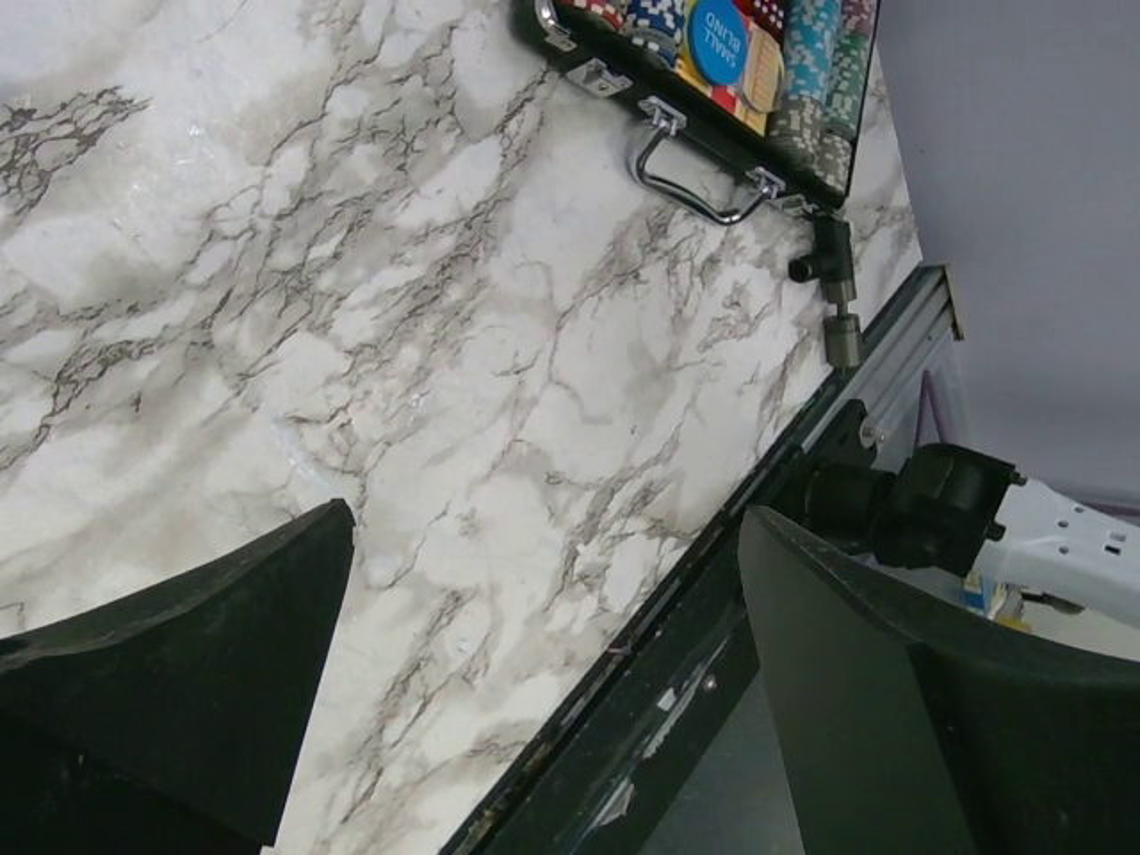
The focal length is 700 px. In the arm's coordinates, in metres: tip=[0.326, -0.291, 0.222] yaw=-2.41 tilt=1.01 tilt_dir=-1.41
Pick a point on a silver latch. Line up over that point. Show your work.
Silver latch: pixel (592, 75)
Spot straight below the gripper: (256, 452)
Offset right in the image ≈ 0.165 m
Offset up in the image ≈ 0.192 m
Image right, in the arm's axes = (cos(yaw), sin(yaw)) = (cos(-2.41), sin(-2.41)) = (-0.744, -0.668)
Image up, in the arm's axes = (-sin(yaw), cos(yaw)) = (0.668, -0.744)
Move = offset right × image right + offset up × image up = 0.165 × (-0.744, -0.668) + 0.192 × (0.668, -0.744) = (0.005, -0.253) m
Target = tip + move = (0.326, -0.291) + (0.005, -0.253) = (0.331, -0.544) m
Distance to move = √(0.005² + (-0.253)²) = 0.253 m
Lined up already (within 0.02 m)? 0.253 ≥ 0.02, so no
